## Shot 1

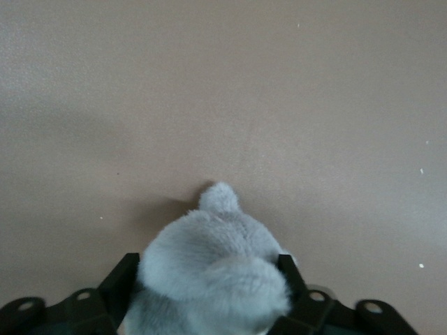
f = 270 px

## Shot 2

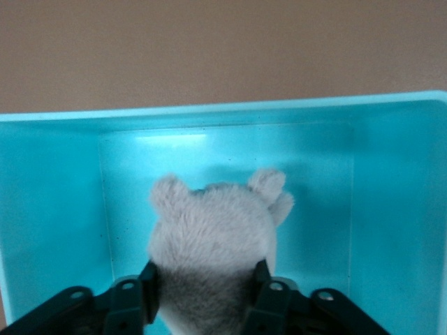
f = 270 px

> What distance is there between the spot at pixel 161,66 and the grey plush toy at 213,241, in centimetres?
16
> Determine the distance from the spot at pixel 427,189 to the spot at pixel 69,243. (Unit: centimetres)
24
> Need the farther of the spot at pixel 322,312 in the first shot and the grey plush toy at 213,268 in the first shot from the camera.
grey plush toy at 213,268 in the first shot
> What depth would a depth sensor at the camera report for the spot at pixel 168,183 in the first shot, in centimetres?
17
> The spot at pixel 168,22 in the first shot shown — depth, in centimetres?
16
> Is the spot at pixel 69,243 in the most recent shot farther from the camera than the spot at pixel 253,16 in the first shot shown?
Yep.
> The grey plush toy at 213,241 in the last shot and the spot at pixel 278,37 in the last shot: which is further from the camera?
spot at pixel 278,37 in the last shot
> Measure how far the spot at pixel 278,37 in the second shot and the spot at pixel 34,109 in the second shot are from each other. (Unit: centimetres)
22
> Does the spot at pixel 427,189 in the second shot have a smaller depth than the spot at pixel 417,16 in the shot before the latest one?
Yep.
